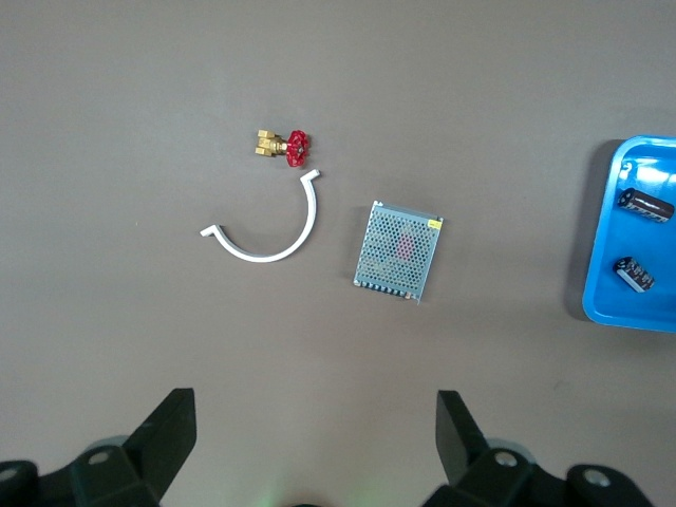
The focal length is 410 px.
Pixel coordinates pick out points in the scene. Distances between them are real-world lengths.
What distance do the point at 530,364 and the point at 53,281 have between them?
0.776m

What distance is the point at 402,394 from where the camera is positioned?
654mm

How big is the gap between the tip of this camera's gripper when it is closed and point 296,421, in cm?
55.5

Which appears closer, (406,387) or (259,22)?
(259,22)

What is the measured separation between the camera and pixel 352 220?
0.615m

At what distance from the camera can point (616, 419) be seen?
63.5 centimetres

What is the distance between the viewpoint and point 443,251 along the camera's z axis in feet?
2.010

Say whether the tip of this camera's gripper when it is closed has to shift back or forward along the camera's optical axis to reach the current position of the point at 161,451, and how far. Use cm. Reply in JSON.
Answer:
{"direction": "back", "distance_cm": 4.2}

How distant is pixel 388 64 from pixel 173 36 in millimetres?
314

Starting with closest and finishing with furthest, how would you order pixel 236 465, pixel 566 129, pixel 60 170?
pixel 566 129
pixel 60 170
pixel 236 465

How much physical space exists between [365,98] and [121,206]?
409mm

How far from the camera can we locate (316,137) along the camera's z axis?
1.966 ft

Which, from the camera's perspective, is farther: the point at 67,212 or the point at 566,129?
the point at 67,212

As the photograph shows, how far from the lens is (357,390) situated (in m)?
0.658

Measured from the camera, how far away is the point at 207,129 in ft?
1.995

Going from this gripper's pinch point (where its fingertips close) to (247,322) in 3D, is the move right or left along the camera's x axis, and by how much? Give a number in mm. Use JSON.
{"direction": "left", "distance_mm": 139}

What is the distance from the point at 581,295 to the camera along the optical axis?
1.995ft

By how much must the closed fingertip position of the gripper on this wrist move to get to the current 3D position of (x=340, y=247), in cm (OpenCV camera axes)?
(0.9, -7.8, 45.9)

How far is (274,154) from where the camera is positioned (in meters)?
0.606

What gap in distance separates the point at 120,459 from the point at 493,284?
0.586 m

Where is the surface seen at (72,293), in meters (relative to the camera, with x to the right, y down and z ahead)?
(-0.441, 0.057, 0.665)

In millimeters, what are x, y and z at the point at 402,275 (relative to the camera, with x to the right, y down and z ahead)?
(88, 24, 586)

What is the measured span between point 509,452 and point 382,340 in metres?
0.542

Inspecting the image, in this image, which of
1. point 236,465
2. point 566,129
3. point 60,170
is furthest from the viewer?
point 236,465

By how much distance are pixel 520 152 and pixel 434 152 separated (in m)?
0.121

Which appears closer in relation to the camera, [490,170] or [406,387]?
[490,170]

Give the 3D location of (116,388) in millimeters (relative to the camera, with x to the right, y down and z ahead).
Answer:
(-380, 220, 688)
